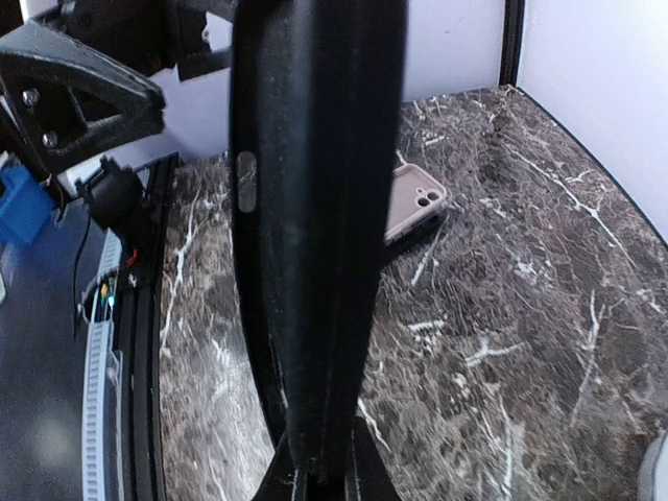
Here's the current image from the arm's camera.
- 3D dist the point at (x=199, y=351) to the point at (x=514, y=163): 51 cm
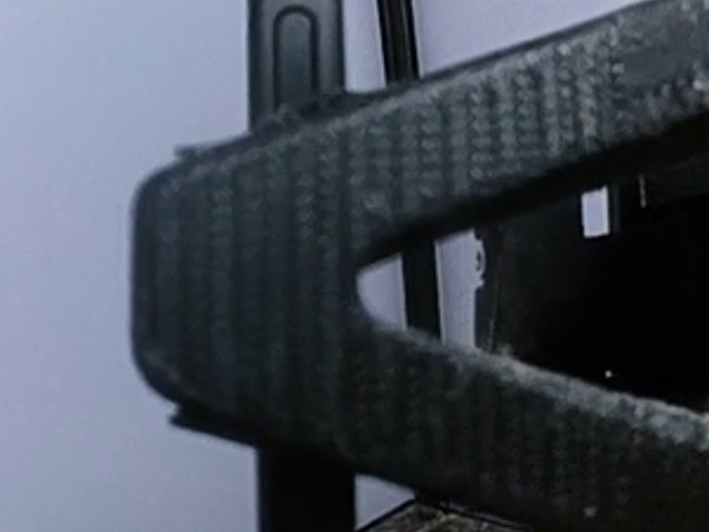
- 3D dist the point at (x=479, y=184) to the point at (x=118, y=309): 65 cm
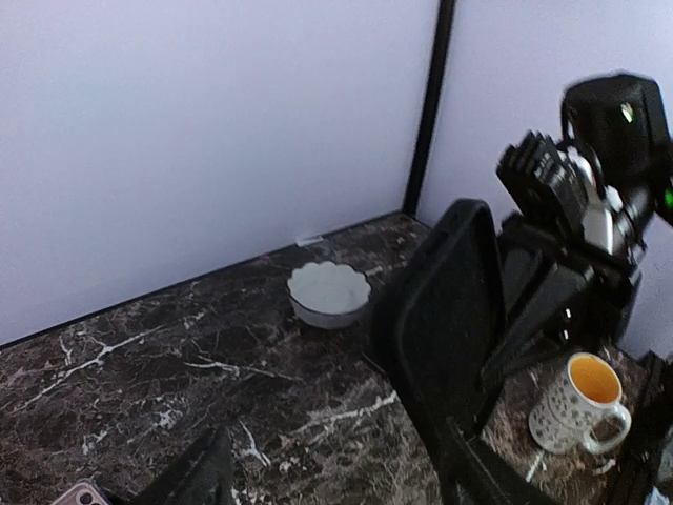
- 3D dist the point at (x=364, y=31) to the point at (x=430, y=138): 35 cm
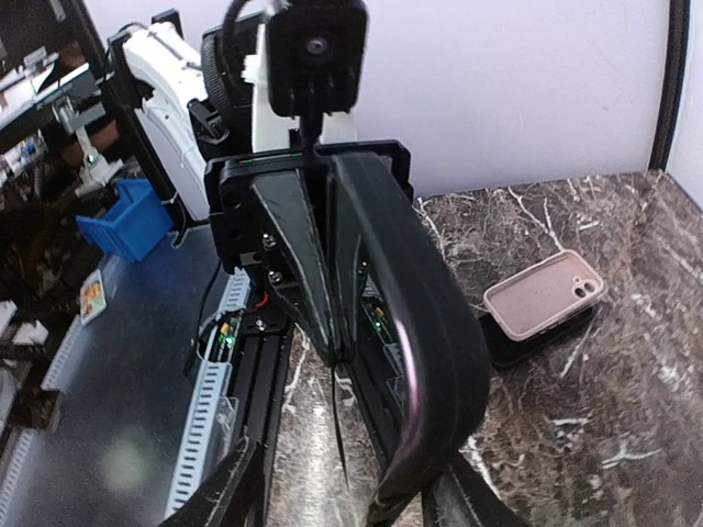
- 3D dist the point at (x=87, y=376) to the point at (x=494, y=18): 87 cm
